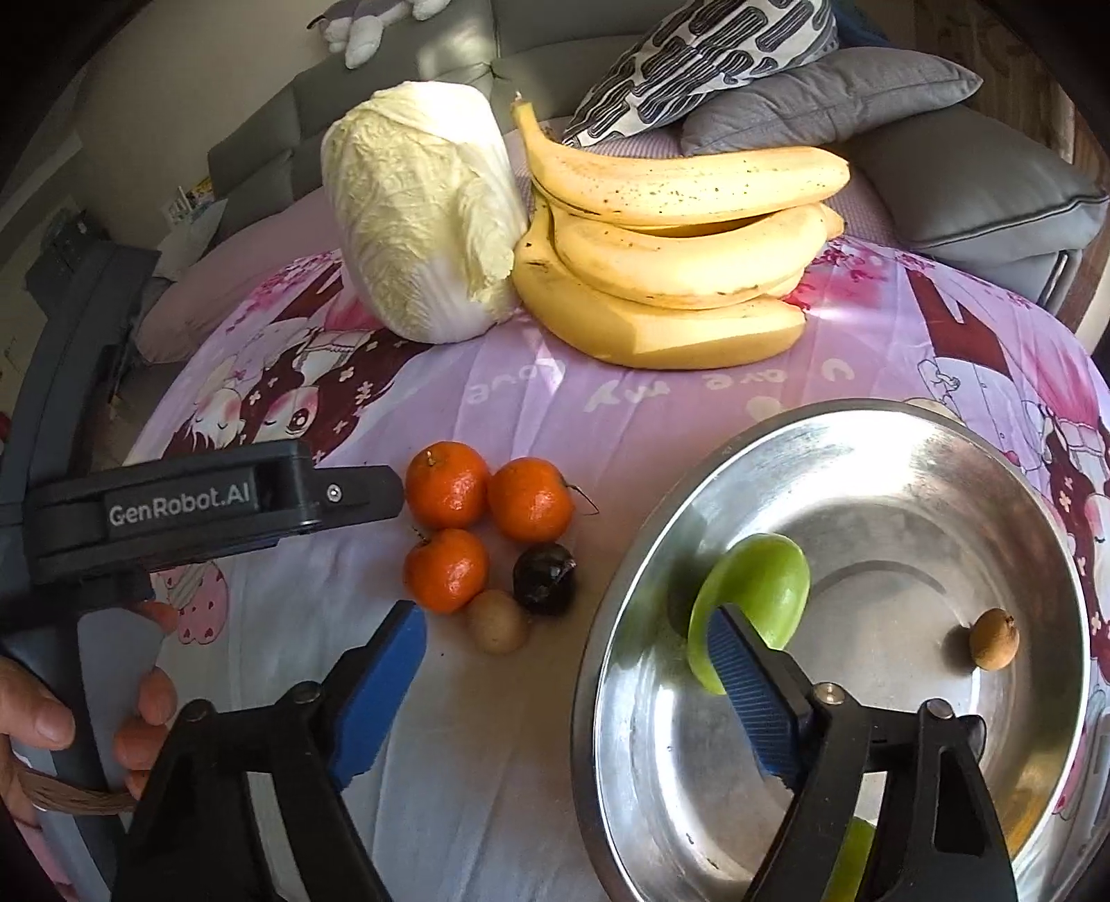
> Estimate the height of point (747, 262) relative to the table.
It's 5.1 cm up.
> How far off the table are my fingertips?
The tips are 3.4 cm up.
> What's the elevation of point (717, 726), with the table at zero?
Its height is 0.0 cm.
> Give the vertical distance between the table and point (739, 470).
Its height is 2.7 cm.
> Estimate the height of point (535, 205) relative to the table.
It's 7.1 cm up.
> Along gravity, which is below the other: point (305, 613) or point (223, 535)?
It's point (305, 613).
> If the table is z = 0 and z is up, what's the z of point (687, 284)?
Its height is 4.5 cm.
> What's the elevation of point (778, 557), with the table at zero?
Its height is 3.1 cm.
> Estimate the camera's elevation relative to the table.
It's 16.2 cm up.
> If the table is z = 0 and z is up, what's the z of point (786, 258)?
It's 5.1 cm up.
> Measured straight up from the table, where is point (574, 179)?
Its height is 9.4 cm.
